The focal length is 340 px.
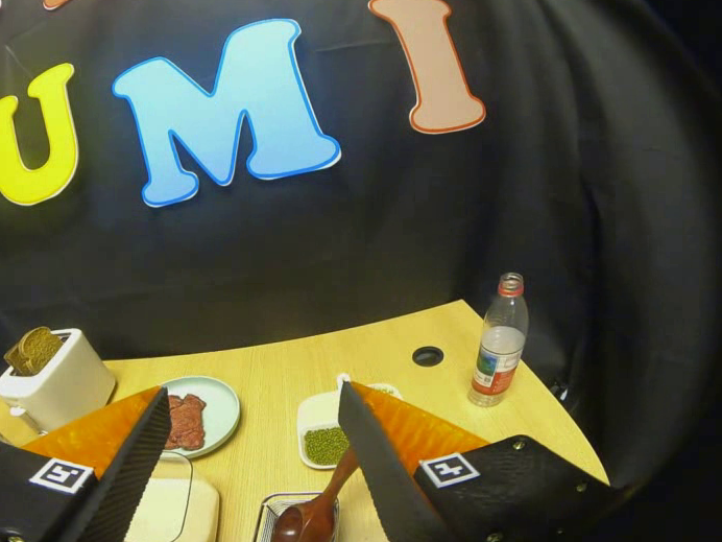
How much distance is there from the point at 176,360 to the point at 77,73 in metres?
0.655

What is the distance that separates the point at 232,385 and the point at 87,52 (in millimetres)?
720

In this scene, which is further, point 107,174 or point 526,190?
point 526,190

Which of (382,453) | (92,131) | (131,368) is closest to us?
(382,453)

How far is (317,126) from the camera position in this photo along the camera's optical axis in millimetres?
437

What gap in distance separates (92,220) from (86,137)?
170 mm

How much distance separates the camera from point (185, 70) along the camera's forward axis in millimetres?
365

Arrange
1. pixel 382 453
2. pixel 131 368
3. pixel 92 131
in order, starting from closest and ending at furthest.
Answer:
pixel 382 453 < pixel 92 131 < pixel 131 368

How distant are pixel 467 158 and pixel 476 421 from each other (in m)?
0.438

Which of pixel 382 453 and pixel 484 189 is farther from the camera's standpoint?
pixel 484 189

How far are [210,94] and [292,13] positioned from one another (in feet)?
0.676

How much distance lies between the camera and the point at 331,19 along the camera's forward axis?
0.376m

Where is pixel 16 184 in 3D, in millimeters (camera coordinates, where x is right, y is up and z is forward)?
(-613, 180, 344)

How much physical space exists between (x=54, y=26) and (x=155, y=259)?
596 millimetres

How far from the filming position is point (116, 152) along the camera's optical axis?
0.391 meters

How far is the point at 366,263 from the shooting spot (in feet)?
1.807

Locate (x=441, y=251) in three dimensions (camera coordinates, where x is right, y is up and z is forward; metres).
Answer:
(0.143, 0.036, 0.571)

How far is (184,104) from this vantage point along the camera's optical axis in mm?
385

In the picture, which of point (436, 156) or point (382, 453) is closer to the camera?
point (382, 453)

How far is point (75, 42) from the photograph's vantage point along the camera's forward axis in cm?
28.5

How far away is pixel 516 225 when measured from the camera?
0.580m

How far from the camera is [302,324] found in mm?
583

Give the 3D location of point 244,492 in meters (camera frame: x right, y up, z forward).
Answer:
(-0.111, -0.319, 0.316)
